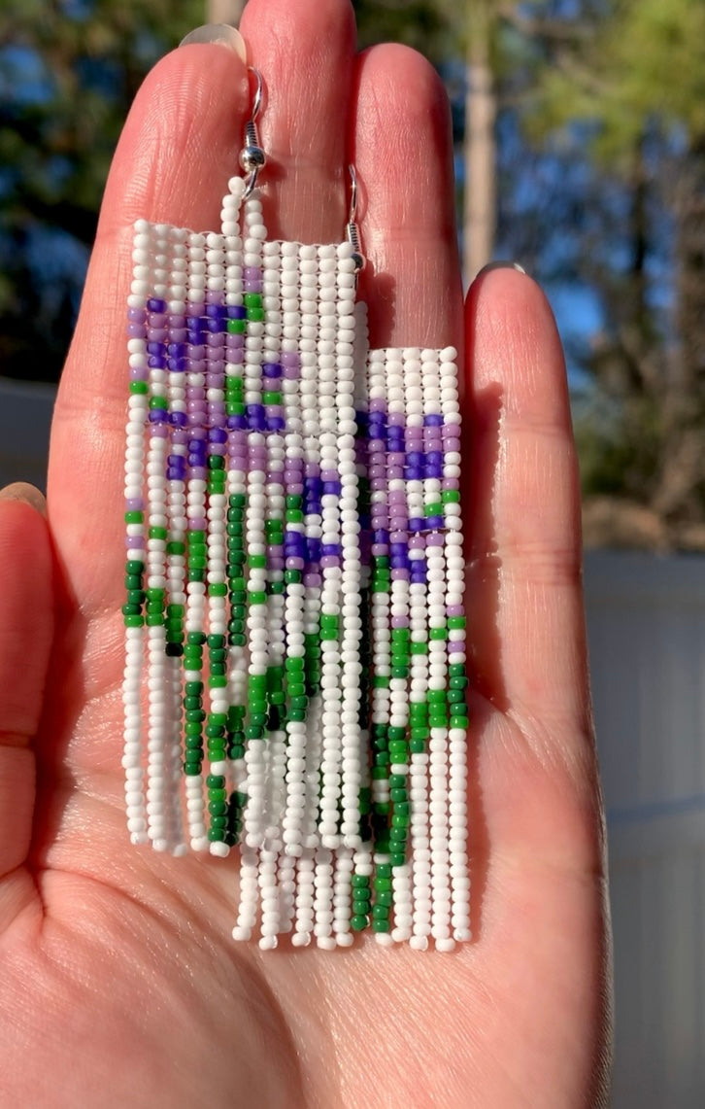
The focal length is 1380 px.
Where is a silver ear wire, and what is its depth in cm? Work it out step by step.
Pixel: (251, 140)
Opposite edges: (246, 198), (256, 69)
Span in the image = √((256 − 246)² + (198 − 69)²) = 129 px
True span ≈ 1.6 cm
Distance from the camera = focal length × true span ÷ span in the image = 1380 × 1.6 ÷ 129 = 17.1 cm
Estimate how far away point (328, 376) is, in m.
0.179
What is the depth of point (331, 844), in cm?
17.1
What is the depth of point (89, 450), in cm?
17.1
